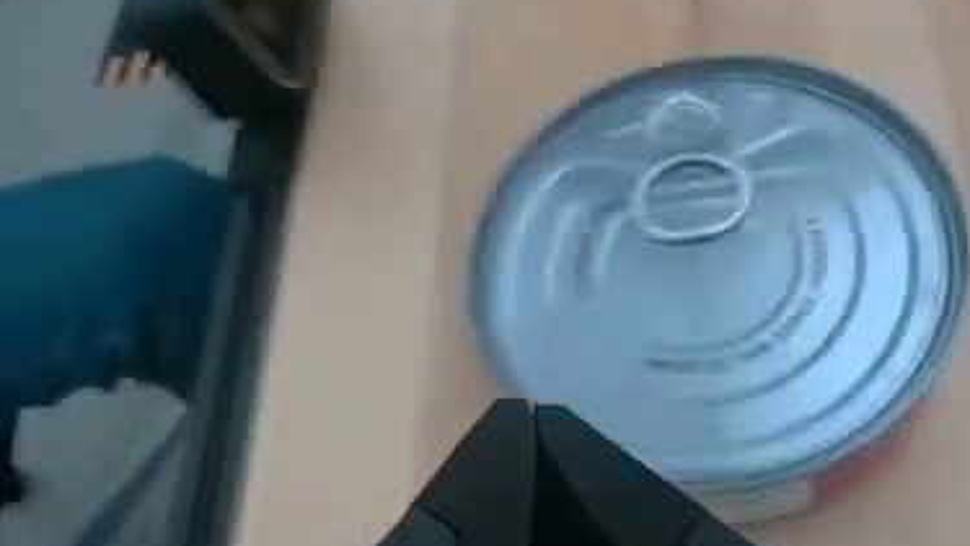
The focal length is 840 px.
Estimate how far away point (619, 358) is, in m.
0.142
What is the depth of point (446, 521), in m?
0.071
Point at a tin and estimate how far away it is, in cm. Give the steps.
Position in the image: (722, 262)
Edge pixels: (529, 147), (932, 379)
Size in pixels = √((932 - 529)² + (379 - 147)²) = 465 px
Real size ≈ 8.4 cm
Depth = focal length × real size / size in pixels = 840 × 8.4 / 465 = 15.2 cm
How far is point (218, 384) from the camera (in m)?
0.211
